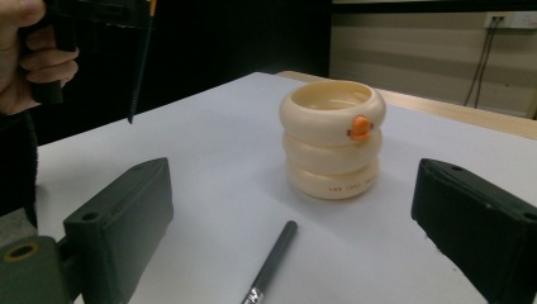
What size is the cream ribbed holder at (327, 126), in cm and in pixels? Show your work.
Physical span ≈ 12.6 cm
Opposite edges: (333, 81), (333, 198)
Span in pixels = 198 - 81 = 117 px
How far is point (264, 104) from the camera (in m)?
0.522
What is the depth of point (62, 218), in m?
0.309
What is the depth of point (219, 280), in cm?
22.2
